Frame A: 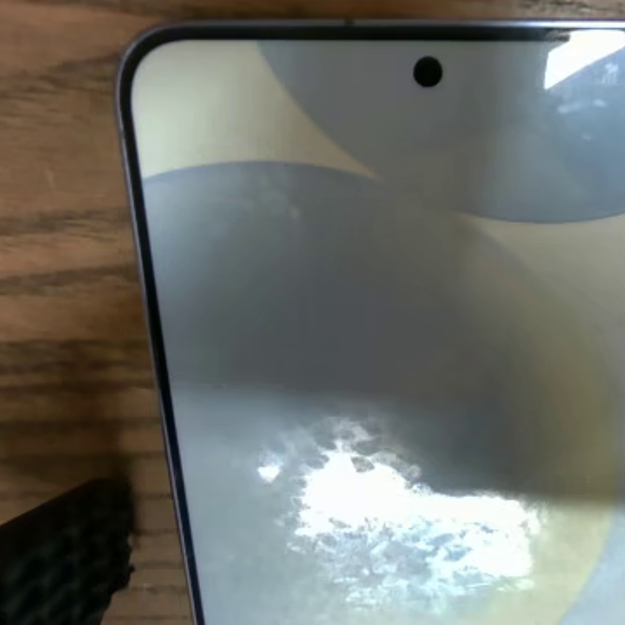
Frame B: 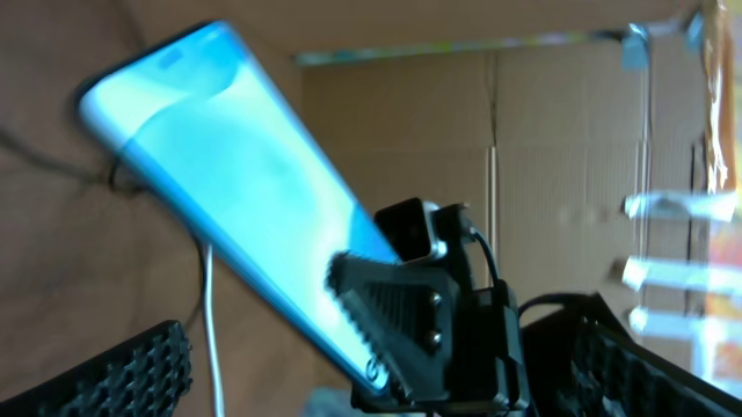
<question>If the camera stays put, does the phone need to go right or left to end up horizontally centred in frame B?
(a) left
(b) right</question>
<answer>b</answer>
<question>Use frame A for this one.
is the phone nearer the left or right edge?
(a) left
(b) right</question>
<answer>b</answer>
